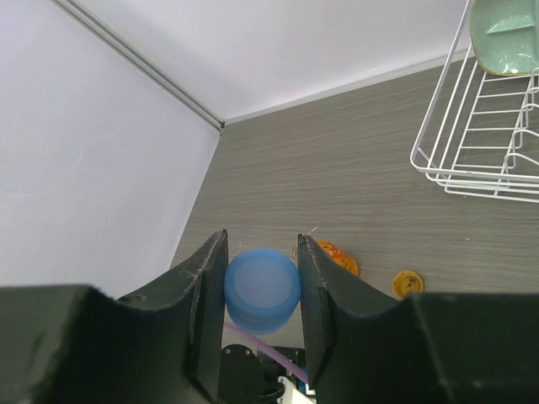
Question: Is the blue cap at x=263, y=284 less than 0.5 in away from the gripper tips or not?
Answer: no

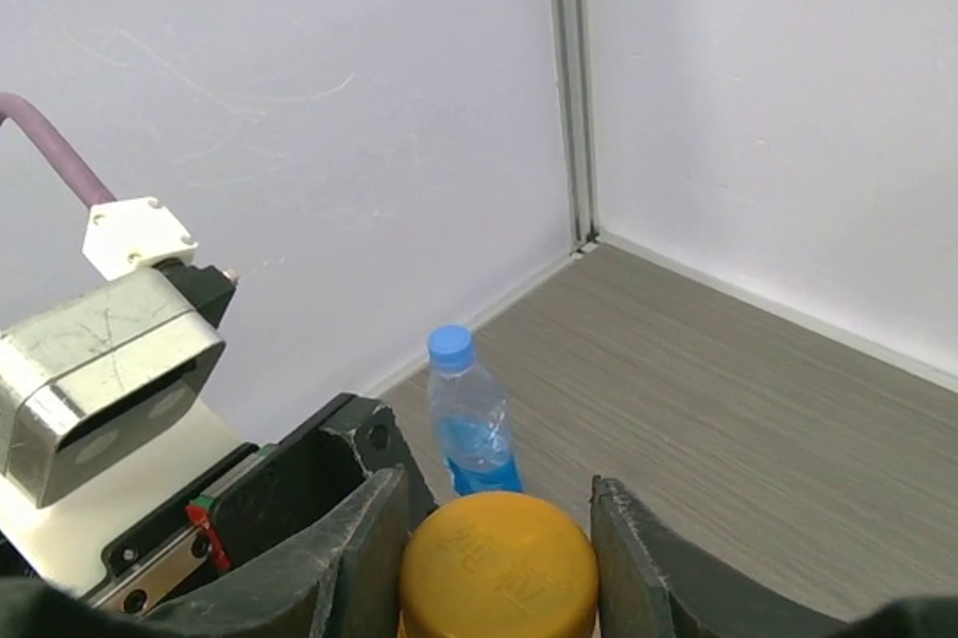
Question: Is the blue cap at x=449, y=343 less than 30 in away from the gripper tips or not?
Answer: yes

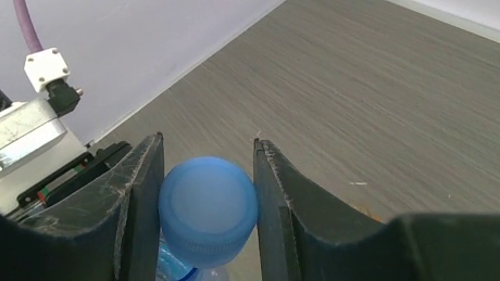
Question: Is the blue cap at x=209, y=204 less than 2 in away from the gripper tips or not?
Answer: yes

